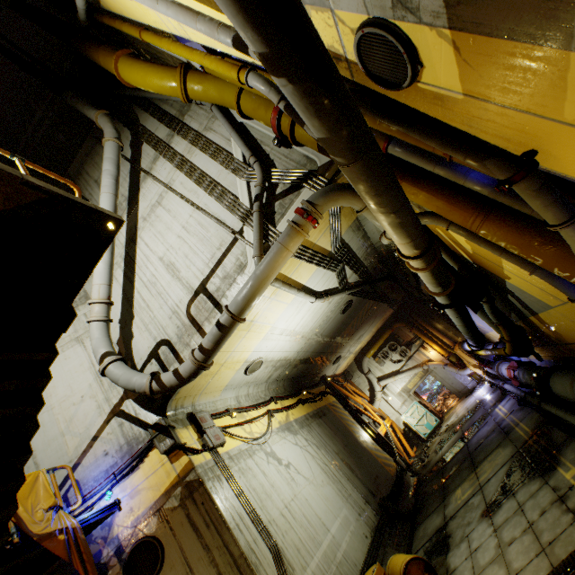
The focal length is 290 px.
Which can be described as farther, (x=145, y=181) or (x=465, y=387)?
(x=465, y=387)

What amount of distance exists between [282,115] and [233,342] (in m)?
6.13

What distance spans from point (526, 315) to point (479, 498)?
5072 millimetres

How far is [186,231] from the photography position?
888 centimetres

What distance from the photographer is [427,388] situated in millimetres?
42719

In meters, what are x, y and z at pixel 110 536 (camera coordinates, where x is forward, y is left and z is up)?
(6.41, 3.96, -5.56)

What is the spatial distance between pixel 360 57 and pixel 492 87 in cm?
154

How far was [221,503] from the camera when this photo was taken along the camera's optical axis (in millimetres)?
6816

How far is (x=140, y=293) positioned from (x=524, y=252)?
31.9 ft

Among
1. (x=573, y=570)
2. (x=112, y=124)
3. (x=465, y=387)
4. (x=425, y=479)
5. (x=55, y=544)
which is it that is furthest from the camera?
(x=465, y=387)

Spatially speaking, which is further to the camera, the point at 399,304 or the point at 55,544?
the point at 399,304

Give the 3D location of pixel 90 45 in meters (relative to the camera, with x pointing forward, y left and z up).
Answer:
(9.73, 6.68, 8.20)

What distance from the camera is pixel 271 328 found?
9.64 m

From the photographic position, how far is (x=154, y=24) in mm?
7395

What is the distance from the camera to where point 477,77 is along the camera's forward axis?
270cm

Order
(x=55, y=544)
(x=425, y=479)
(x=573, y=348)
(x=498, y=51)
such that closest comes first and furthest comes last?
(x=498, y=51)
(x=55, y=544)
(x=573, y=348)
(x=425, y=479)

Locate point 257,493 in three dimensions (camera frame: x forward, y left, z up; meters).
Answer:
(7.73, 0.81, -5.55)

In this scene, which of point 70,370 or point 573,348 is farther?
point 70,370

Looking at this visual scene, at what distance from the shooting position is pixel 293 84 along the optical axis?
98.3 inches

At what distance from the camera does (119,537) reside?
639cm

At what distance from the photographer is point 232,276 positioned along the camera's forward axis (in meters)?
7.71

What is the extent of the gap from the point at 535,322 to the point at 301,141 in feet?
25.5

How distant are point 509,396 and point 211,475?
39.2 feet
